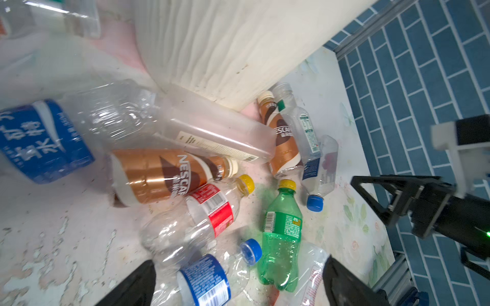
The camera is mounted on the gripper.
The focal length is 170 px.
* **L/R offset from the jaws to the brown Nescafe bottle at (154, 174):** Left 3 inches.
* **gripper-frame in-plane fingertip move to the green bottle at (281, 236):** Right 3 inches, down 5 inches.
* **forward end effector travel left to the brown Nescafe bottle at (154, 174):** 4 inches.
